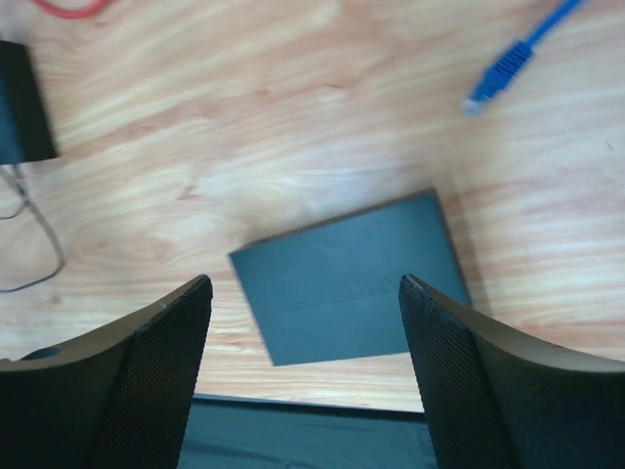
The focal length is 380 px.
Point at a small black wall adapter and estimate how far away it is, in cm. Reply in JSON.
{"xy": [26, 141], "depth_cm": 34.6}
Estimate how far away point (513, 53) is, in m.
0.19
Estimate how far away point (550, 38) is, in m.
0.20
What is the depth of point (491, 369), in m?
0.07
